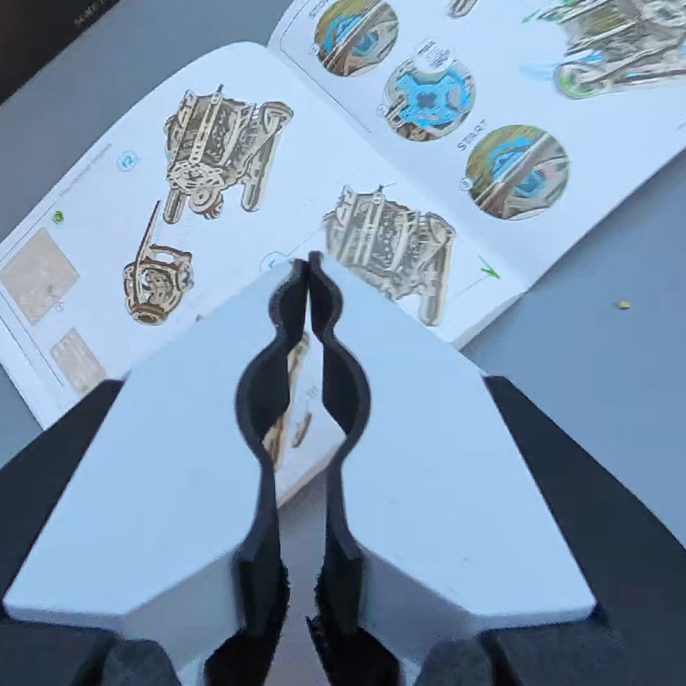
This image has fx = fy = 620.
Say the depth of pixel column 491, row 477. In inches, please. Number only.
3
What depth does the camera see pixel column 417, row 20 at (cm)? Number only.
23
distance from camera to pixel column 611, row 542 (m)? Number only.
0.07
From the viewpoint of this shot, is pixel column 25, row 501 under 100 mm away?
yes
